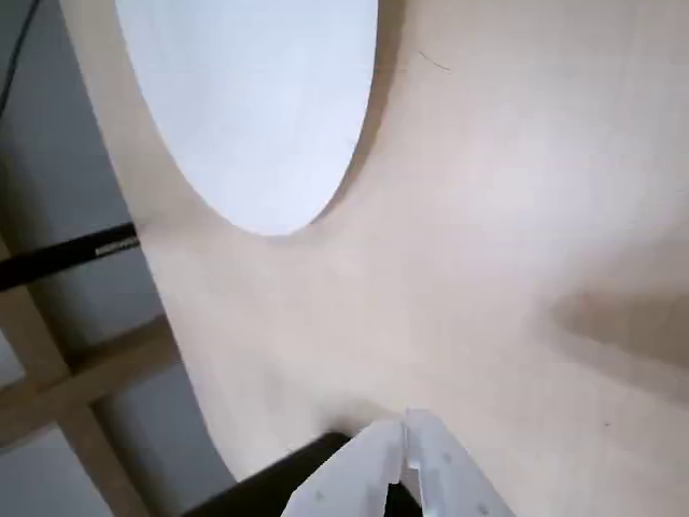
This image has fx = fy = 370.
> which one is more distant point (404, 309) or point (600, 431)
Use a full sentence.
Depth comparison of point (404, 309) and point (600, 431): the farther is point (404, 309).
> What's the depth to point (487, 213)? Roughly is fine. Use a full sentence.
Point (487, 213) has a depth from the camera of 11 centimetres.
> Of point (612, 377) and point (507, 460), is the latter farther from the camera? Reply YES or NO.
YES
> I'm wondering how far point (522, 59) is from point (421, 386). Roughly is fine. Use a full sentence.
Point (421, 386) and point (522, 59) are 12 centimetres apart.
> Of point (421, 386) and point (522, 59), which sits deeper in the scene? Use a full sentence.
Seen from the camera, of point (421, 386) and point (522, 59) the further one is point (421, 386).
